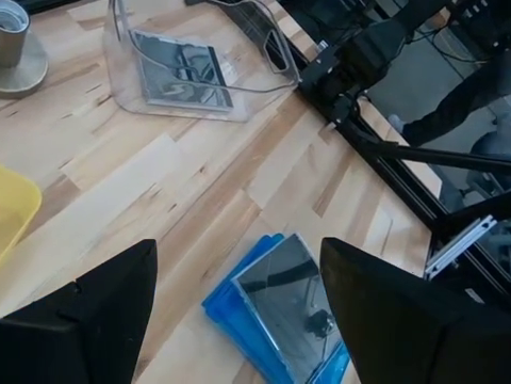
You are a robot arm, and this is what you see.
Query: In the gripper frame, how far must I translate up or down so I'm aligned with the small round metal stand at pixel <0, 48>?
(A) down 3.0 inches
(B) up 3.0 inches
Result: (B)
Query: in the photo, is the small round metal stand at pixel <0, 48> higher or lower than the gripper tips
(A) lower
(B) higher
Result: (B)
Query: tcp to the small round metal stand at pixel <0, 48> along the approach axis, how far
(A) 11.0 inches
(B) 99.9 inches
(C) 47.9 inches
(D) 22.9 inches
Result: (A)
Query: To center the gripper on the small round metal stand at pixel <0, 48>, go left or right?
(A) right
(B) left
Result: (B)
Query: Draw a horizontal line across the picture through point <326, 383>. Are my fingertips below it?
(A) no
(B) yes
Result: (A)
